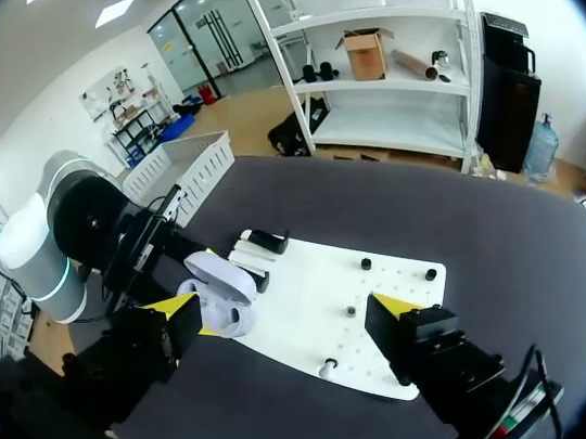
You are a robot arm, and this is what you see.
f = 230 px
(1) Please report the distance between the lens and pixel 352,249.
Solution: 290 millimetres
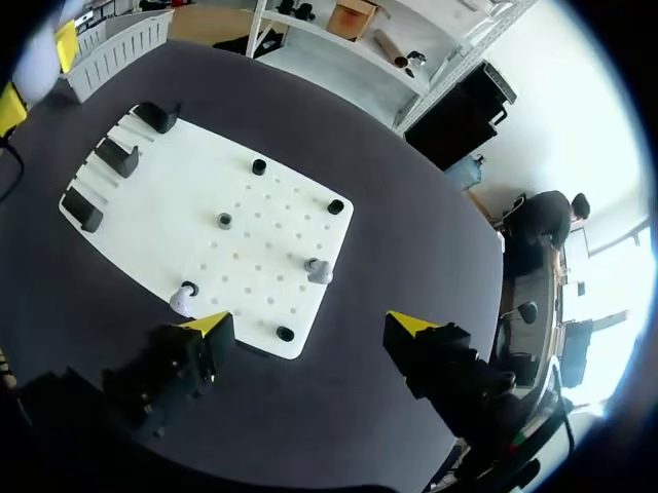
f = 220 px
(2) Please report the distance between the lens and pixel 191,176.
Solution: 168 millimetres
